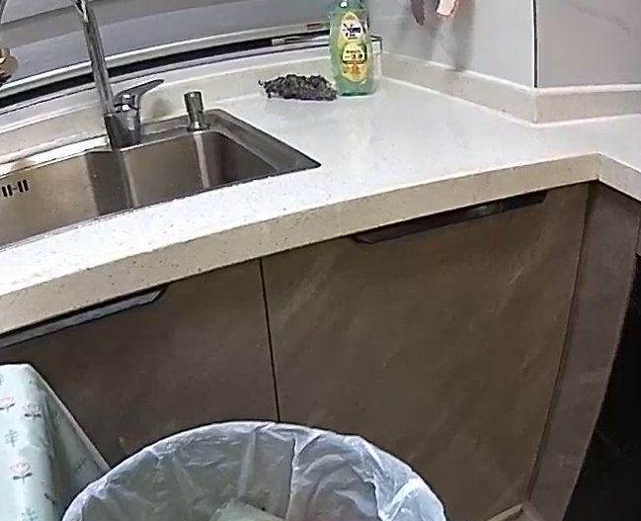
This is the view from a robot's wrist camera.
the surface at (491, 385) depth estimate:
36.0 inches
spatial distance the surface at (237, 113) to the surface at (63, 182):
12.6 inches
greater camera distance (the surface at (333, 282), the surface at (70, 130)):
the surface at (70, 130)
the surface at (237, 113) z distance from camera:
40.8 inches
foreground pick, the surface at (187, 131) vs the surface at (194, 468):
the surface at (194, 468)
